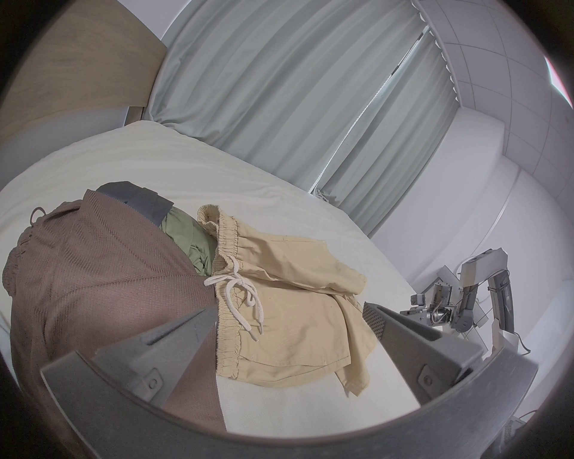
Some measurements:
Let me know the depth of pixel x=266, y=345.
7.2 in
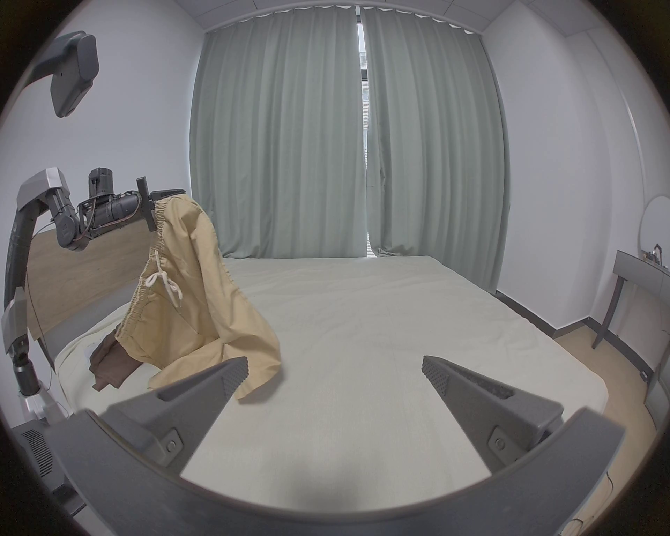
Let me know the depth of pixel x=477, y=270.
56.2 in
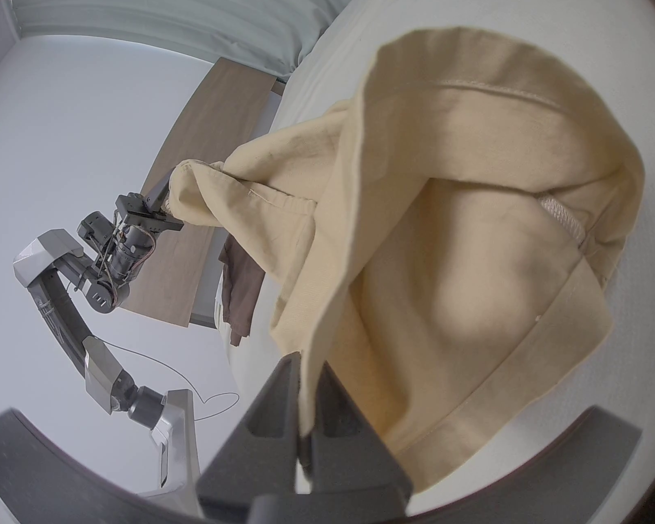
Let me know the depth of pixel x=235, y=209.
7.9 in
